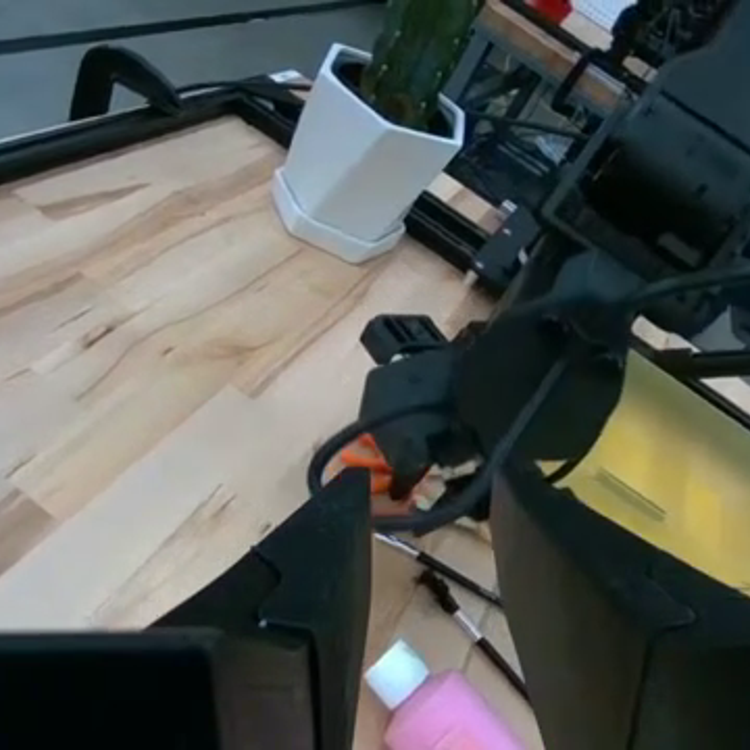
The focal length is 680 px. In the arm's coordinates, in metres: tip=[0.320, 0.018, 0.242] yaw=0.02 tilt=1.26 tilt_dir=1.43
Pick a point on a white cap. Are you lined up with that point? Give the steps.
White cap: at (396, 676)
Where the gripper would land, going straight down: below the picture
Offset right in the picture ~ 0.100 m
Offset up in the picture ~ 0.089 m
Picture right, in the arm's axes = (cos(yaw), sin(yaw)) = (cos(0.02), sin(0.02)) = (1.000, 0.020)
Picture up, in the arm's axes = (-sin(yaw), cos(yaw)) = (-0.020, 1.000)
Move = offset right * picture right + offset up * picture up = 0.100 * (1.000, 0.020) + 0.089 * (-0.020, 1.000) = (0.098, 0.091) m
Goal = tip + move = (0.320, 0.018) + (0.098, 0.091) = (0.418, 0.109) m
Distance to move = sqrt(0.098**2 + 0.091**2) = 0.134 m
Lined up (within 0.02 m)? 0.134 >= 0.02, so no
